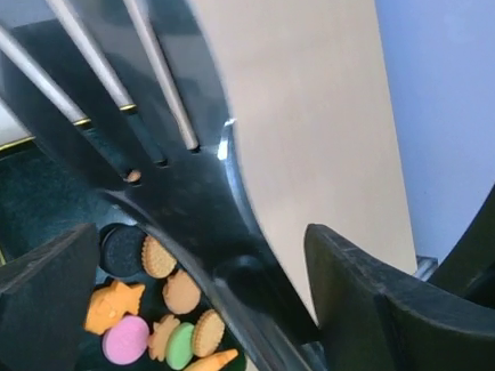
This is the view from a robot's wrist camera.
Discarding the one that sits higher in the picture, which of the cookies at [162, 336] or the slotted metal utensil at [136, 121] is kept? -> the cookies
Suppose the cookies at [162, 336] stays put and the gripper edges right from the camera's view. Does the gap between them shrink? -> no
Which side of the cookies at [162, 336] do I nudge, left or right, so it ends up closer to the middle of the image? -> left
